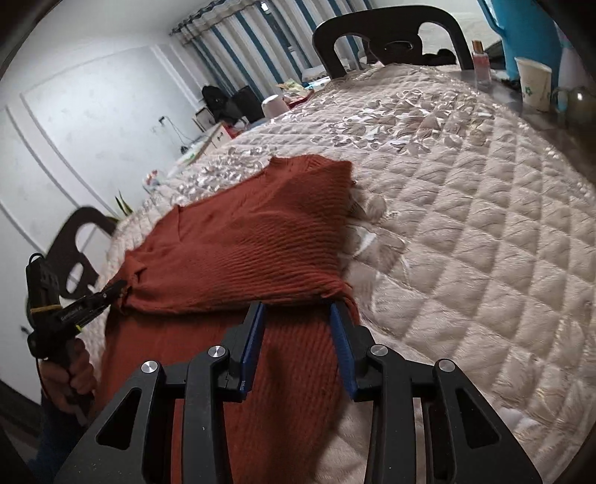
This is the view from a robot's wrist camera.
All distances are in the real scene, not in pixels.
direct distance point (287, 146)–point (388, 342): 28.9 cm
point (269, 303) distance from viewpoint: 13.3 cm
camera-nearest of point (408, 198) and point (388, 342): Point (388, 342)
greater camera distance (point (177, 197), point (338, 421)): Point (177, 197)
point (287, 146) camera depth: 30.8 cm
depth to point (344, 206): 15.8 cm
